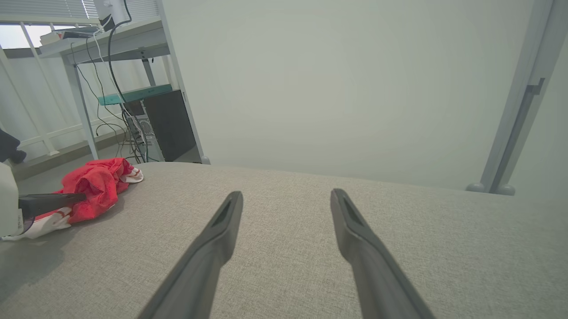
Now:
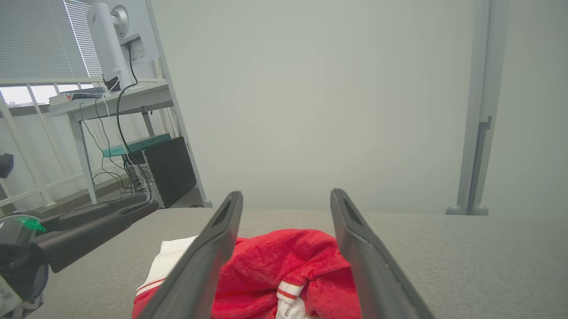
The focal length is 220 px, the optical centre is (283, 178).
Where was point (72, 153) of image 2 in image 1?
[72, 101]
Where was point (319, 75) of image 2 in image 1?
[339, 11]
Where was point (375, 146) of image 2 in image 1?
[395, 107]
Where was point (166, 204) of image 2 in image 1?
[167, 159]
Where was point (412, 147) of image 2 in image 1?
[439, 110]
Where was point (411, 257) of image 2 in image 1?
[431, 239]
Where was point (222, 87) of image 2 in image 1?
[222, 24]
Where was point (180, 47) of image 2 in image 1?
out of view
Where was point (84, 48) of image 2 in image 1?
out of view
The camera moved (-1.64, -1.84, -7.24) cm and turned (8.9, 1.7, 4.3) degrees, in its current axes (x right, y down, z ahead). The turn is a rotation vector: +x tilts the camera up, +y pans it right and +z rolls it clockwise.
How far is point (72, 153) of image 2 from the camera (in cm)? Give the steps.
In image 1: (72, 101)
Lens distortion: too large to triangulate
Depth by eye ≈ 212.0 cm
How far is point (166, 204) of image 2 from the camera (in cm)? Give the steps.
In image 1: (167, 159)
Lens distortion: small
Corrected for the turn = (167, 159) rotated by (-8.9, -1.7, -4.3) degrees = (158, 202)
Shift in x = 158 − 166 = -8 px, too small to triangulate
Depth by eye ≈ 165.5 cm
